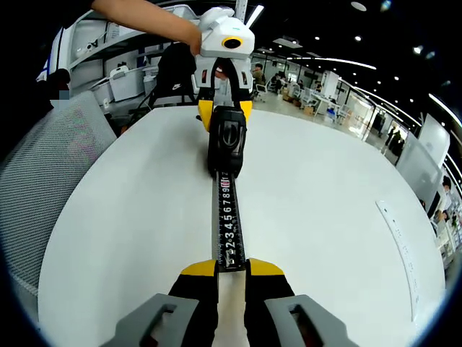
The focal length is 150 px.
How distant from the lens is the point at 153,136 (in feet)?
0.95

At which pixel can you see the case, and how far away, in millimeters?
[227,141], 181 millimeters

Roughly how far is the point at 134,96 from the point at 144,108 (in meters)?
0.32

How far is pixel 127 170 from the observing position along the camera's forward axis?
0.20 metres

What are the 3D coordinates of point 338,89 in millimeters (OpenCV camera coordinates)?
(3820, -3458, 3689)

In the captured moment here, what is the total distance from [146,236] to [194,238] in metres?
0.05

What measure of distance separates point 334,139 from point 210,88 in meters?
0.46

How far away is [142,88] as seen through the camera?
953 mm

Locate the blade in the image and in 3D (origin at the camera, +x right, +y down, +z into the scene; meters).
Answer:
[229,228], at (-0.004, 0.041, 0.140)

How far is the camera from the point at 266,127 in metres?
0.39

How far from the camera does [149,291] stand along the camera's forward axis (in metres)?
0.09

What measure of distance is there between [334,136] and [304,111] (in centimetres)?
414.3

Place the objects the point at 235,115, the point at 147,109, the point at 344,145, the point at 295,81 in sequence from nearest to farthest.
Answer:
the point at 235,115
the point at 344,145
the point at 147,109
the point at 295,81

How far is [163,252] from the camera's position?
12.6 centimetres

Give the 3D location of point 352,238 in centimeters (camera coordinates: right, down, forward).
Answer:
(16.6, 7.5, 15.5)

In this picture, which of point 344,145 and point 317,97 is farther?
point 317,97

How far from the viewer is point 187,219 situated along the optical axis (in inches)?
6.18

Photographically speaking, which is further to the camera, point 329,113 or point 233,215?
point 329,113

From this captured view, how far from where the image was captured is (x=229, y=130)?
0.590 ft
